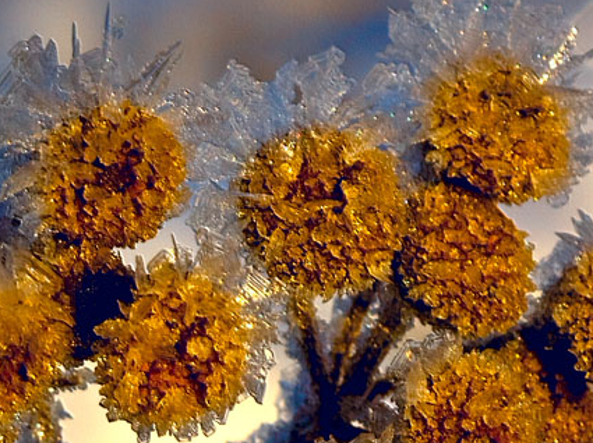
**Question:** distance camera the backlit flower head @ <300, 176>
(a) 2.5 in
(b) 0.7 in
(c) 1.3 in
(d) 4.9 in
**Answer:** a

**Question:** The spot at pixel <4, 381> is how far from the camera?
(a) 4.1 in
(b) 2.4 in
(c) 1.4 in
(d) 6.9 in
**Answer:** b

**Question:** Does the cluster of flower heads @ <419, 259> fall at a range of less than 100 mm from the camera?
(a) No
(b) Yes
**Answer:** b

